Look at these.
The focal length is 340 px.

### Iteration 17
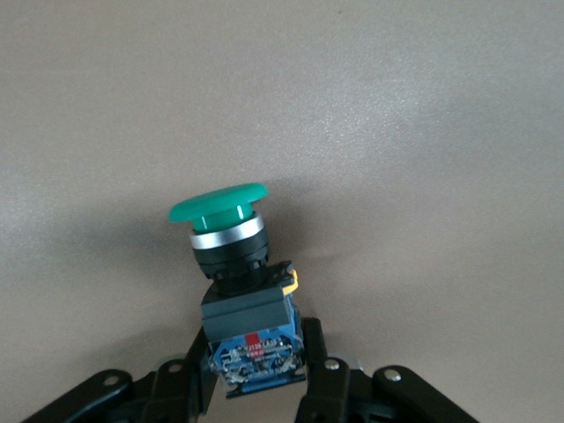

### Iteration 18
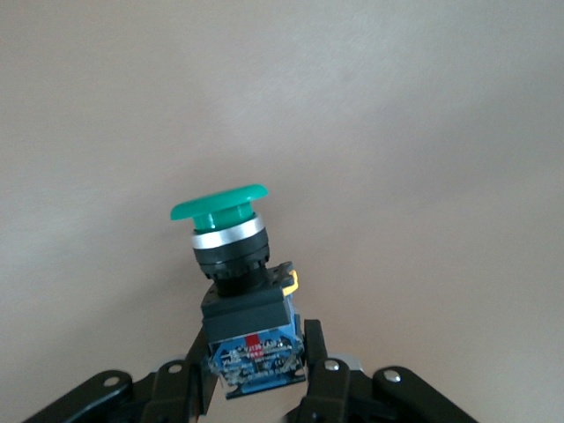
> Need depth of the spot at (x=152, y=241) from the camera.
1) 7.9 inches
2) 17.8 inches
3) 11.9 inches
3
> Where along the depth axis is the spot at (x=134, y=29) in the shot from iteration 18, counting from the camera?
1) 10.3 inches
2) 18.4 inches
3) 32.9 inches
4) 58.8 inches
1
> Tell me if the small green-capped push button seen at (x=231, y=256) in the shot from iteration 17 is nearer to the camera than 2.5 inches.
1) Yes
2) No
2
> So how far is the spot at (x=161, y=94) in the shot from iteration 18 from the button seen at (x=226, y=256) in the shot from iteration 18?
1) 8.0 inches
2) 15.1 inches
1
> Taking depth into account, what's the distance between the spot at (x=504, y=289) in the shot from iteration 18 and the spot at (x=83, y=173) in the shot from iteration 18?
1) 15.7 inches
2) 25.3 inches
1
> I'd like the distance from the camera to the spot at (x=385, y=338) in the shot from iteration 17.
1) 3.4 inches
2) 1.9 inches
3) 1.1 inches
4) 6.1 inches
4
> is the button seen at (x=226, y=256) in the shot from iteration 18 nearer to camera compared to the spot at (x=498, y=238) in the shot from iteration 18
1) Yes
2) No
1
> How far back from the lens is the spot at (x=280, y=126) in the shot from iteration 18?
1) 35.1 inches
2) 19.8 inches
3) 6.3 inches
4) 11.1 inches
4
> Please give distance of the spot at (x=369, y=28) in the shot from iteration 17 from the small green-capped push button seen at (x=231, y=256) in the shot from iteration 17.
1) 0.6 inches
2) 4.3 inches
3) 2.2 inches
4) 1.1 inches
2
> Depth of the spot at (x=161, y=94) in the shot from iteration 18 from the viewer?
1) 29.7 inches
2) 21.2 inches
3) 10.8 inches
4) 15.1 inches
3
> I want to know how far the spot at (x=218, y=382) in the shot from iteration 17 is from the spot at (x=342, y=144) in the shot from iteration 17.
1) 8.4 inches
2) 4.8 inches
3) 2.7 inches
2
